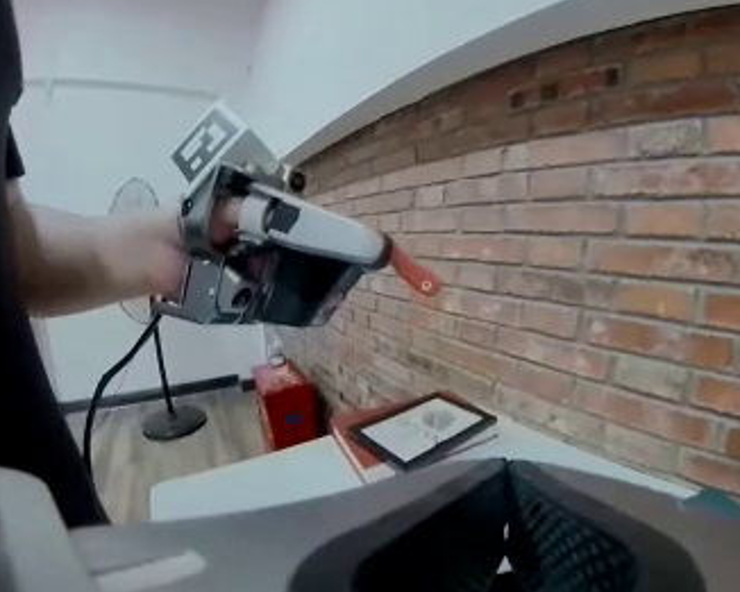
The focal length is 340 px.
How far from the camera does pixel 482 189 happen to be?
25.95 inches

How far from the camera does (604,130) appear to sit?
1.340 ft

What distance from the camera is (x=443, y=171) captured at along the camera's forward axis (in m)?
0.769

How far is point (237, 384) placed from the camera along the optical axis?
2839 mm

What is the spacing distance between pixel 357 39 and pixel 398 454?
1013mm

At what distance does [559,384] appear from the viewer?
1.691 ft

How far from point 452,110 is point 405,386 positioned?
2.426 feet

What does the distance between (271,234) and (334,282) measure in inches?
2.21

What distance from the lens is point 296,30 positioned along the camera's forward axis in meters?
1.471

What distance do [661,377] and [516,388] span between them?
0.954 feet

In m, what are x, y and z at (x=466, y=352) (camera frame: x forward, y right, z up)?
(0.730, 0.205, -0.127)

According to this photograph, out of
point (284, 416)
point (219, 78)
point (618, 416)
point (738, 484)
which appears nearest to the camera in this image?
point (738, 484)

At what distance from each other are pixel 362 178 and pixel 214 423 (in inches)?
76.18

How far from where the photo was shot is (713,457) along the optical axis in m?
0.278

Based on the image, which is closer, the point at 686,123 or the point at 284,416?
the point at 686,123

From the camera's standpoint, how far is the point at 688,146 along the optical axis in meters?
0.296

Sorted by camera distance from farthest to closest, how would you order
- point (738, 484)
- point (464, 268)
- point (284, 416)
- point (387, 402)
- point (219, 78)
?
point (219, 78)
point (284, 416)
point (387, 402)
point (464, 268)
point (738, 484)

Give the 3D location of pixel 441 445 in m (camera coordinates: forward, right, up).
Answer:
(0.491, 0.096, -0.227)

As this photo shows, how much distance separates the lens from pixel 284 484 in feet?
1.663

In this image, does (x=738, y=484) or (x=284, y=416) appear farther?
(x=284, y=416)

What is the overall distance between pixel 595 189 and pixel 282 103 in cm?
154.1

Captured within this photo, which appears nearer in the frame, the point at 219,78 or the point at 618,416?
the point at 618,416

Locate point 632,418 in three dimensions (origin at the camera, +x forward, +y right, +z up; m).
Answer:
(0.395, 0.379, -0.196)
